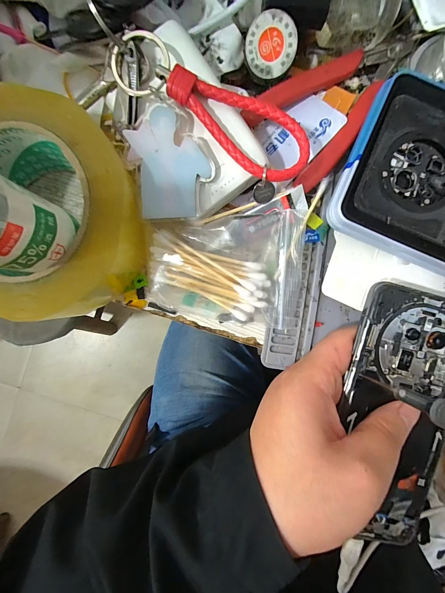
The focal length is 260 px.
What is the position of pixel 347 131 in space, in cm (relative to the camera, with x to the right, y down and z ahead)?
(7.9, -10.5, 16.2)

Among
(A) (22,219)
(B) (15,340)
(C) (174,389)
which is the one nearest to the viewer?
(A) (22,219)

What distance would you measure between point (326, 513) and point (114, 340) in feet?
2.893

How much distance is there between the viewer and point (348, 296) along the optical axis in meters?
0.165

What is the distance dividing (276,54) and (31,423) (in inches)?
48.14

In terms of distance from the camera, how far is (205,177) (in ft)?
0.494

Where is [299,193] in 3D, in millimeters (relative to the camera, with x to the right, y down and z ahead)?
(49, -66, 163)

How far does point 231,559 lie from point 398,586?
202 millimetres

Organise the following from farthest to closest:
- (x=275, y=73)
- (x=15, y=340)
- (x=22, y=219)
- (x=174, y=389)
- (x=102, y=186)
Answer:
(x=15, y=340)
(x=174, y=389)
(x=275, y=73)
(x=102, y=186)
(x=22, y=219)

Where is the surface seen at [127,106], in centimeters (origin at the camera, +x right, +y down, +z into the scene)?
(-5.4, -10.8, 14.5)

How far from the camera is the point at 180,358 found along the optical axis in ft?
1.355

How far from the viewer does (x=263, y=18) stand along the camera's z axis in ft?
0.484

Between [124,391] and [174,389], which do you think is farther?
[124,391]

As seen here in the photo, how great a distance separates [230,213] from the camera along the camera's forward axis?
16.5 centimetres

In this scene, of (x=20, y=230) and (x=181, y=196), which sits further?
(x=181, y=196)

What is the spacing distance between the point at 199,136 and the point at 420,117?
0.133 metres

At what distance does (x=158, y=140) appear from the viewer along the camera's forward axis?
0.144 meters

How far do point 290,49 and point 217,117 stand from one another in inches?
2.45

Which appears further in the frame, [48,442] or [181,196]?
[48,442]

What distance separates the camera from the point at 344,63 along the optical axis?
6.42 inches

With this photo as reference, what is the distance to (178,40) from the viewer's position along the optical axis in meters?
0.146

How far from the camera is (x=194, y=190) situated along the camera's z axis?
5.97 inches

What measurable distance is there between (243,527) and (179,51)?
0.250 meters
